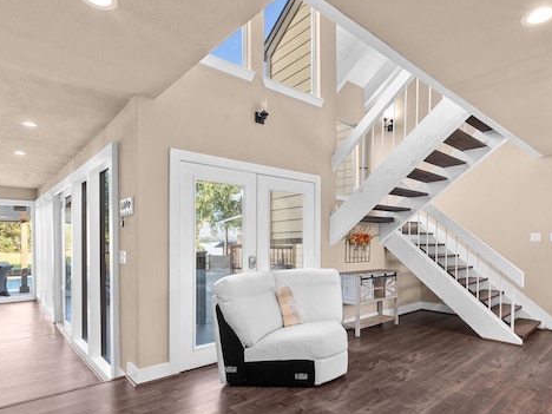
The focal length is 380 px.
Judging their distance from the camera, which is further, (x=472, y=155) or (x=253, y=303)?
(x=472, y=155)

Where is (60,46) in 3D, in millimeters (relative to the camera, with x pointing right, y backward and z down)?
(-1325, -2459, -989)

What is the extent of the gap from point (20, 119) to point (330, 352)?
12.1 ft

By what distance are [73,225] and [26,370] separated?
5.31 feet

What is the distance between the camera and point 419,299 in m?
6.59

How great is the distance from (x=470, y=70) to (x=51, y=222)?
21.3ft

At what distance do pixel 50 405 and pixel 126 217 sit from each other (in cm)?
157

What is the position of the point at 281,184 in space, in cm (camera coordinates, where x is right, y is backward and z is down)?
(7, -446, -26)

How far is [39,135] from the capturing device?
14.5ft

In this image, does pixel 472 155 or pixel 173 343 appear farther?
pixel 472 155

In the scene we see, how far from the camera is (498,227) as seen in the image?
564 centimetres

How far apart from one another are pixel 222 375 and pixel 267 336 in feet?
1.60

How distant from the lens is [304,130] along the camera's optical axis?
4794 mm

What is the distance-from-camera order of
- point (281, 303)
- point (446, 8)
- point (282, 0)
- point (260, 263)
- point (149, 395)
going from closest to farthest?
point (446, 8)
point (149, 395)
point (281, 303)
point (260, 263)
point (282, 0)

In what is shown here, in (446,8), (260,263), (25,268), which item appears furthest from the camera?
(25,268)

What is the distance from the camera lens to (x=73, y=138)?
4.54 meters

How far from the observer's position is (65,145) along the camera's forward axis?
4.86 metres

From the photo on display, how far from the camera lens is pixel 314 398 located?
2922 millimetres

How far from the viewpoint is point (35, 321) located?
6.19 m

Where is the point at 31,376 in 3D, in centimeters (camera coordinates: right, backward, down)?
(-228, -364, 159)

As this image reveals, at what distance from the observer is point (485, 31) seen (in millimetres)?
2195

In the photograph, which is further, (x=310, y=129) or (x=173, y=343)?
(x=310, y=129)

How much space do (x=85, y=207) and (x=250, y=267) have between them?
218 centimetres
